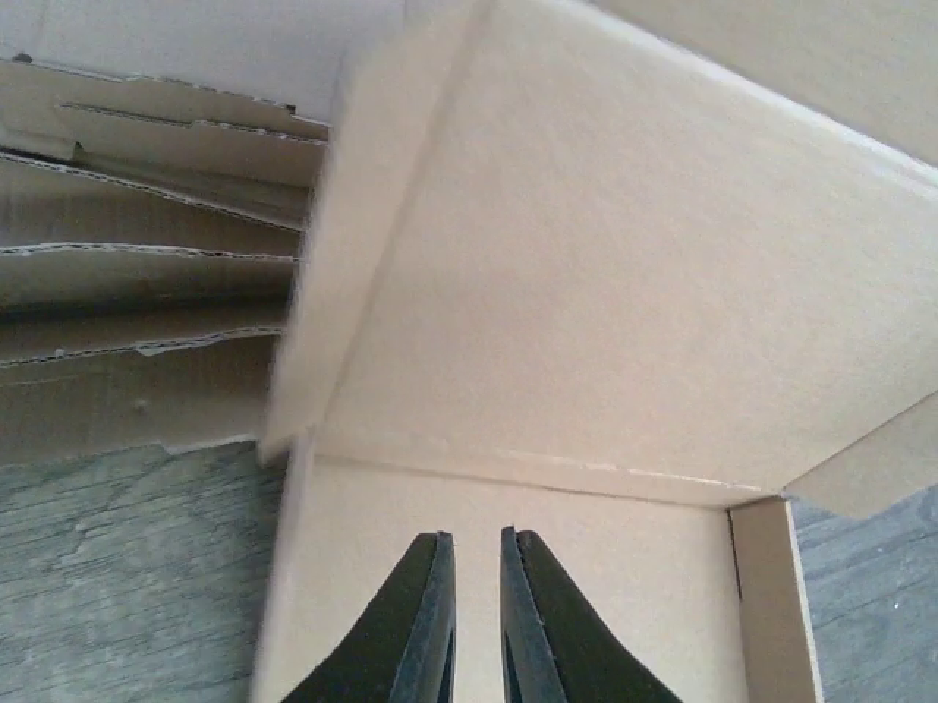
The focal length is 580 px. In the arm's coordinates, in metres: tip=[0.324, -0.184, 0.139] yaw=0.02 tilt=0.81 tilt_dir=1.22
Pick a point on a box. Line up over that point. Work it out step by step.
Box: pixel (623, 314)
Going straight down, the gripper lands at: (357, 553)
Gap right in the picture ≈ 0.049 m
Gap up in the picture ≈ 0.060 m
Picture right, in the arm's axes = (cos(yaw), sin(yaw)) = (cos(0.02), sin(0.02)) = (1.000, 0.020)
Picture up, in the arm's axes = (-sin(yaw), cos(yaw)) = (-0.020, 1.000)
Move = gap right * picture right + gap up * picture up = 0.049 * (1.000, 0.020) + 0.060 * (-0.020, 1.000) = (0.048, 0.061) m
New position = tip + move = (0.324, -0.184) + (0.048, 0.061) = (0.372, -0.123) m
Length of the move = sqrt(0.048^2 + 0.061^2) = 0.078 m
Lined up before moving (within 0.02 m)? 0.078 >= 0.02, so no
